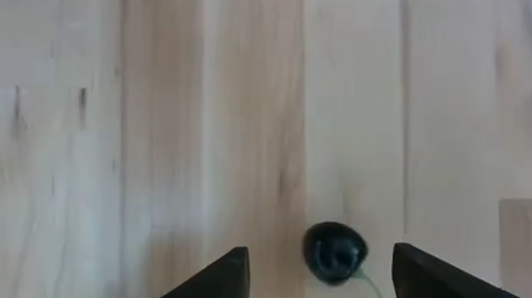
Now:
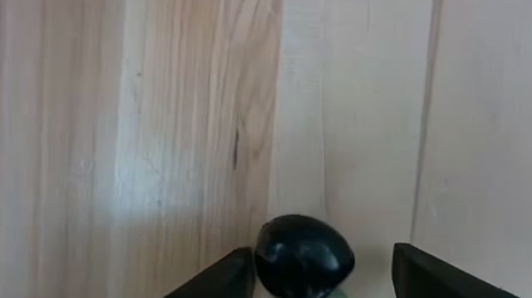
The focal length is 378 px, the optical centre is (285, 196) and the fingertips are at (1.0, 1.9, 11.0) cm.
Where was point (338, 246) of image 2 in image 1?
[357, 241]
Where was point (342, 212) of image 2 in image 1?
[356, 217]
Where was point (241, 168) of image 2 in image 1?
[285, 194]
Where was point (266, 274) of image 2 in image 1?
[311, 262]
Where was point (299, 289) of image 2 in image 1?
[332, 271]
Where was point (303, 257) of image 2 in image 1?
[335, 249]
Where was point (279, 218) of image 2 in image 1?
[317, 225]
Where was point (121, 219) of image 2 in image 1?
[209, 234]
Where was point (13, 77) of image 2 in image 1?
[133, 149]
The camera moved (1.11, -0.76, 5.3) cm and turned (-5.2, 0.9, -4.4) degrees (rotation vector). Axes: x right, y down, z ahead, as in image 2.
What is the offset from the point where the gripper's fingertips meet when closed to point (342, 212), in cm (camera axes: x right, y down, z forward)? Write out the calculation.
Same point in image 1: (356, 217)
Lens distortion: small
Corrected for the turn = (356, 217) rotated by (5.2, -0.9, 4.4) degrees = (349, 188)
Disparity in y = 188 - 212 = -24 px
Pixels from centre = 188 - 196 = -8 px
Depth = (focal length * move down - pixels from centre * move ahead) / disparity = (378 * (-0.76) - (-8) * 5.3) / (-24) = (-287.28 - (-42.4)) / (-24) = -244.88 / (-24) = 10.2 cm
Right of the camera = (x - centre x) * depth / focal length = (342 - 285) * 10.2 / 378 = 1.5 cm
Down from the camera = (y - centre y) * depth / focal length = (212 - 196) * 10.2 / 378 = 0.4 cm
Offset = (right, down, depth) - fingertips = (1.5, 0.4, 10.2) - (1.0, 1.9, 11.0) = (0.5, -1.5, -0.8) cm
Between the fingers? maybe
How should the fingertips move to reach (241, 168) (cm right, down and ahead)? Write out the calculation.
Same point in image 1: (285, 194)
Lens distortion: small
Corrected for the turn = (285, 194) rotated by (5.2, -0.9, 4.4) degrees = (281, 159)
Disparity in x = 281 - 241 = 40 px
Pixels from centre = 281 - 285 = -4 px
Depth = (focal length * move right - pixels from centre * move ahead) / disparity = (378 * 1.11 - (-4) * 5.3) / 40 = (419.58 - (-21.2)) / 40 = 440.78 / 40 = 11.0 cm
Right of the camera = (x - centre x) * depth / focal length = (241 - 285) * 11.0 / 378 = -1.3 cm
Down from the camera = (y - centre y) * depth / focal length = (168 - 196) * 11.0 / 378 = -0.8 cm
Offset = (right, down, depth) - fingertips = (-1.3, -0.8, 11.0) - (1.0, 1.9, 11.0) = (-2.3, -2.7, 0.0) cm
Between the fingers? no
